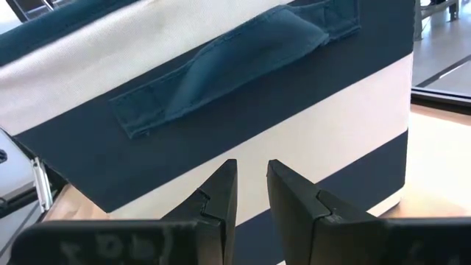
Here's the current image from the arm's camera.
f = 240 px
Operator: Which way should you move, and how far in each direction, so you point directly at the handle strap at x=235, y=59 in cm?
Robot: left: 1.0 cm, up: 4.9 cm
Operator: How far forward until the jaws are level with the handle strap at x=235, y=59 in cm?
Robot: 1.7 cm
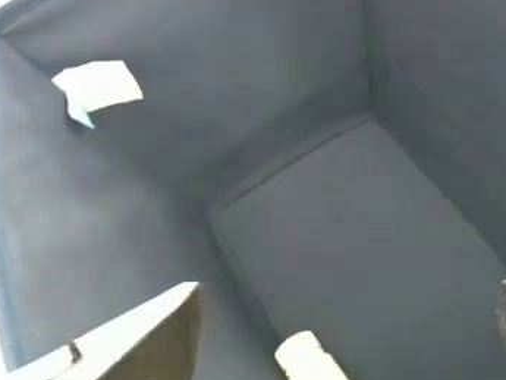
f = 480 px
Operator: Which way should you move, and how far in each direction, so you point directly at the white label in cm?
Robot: left: 15.3 cm, up: 3.6 cm
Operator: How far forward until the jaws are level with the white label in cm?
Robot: 22.3 cm
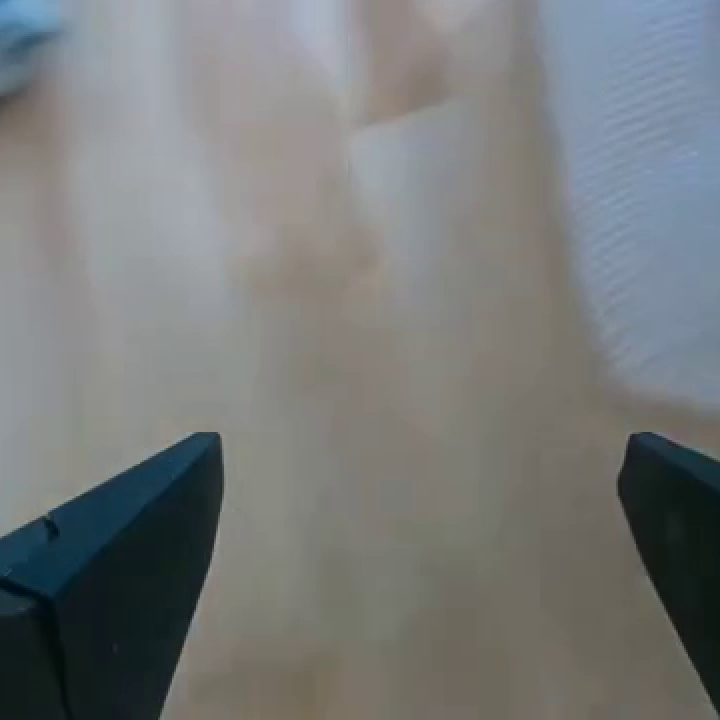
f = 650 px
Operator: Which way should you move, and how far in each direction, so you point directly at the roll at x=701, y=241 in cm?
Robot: right: 6.0 cm, up: 3.1 cm
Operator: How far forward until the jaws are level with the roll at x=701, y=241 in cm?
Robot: 4.5 cm
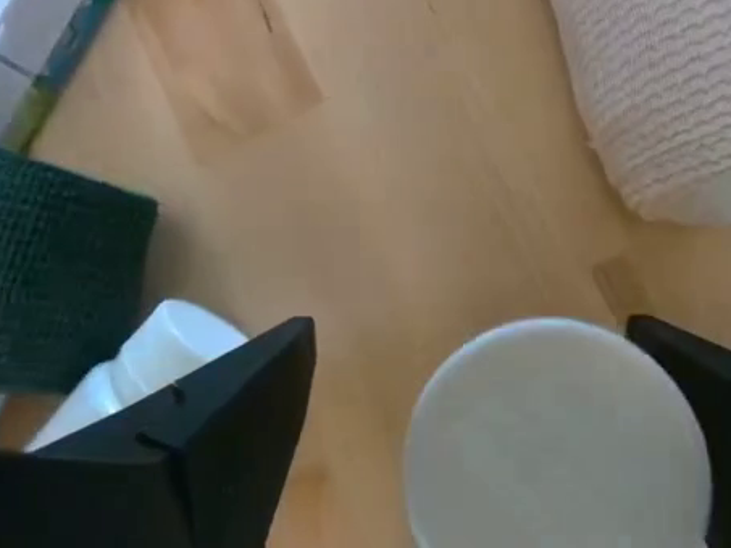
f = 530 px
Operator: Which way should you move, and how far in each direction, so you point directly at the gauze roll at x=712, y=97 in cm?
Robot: right: 4.7 cm, up: 4.9 cm
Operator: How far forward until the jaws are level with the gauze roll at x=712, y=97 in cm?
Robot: 1.6 cm
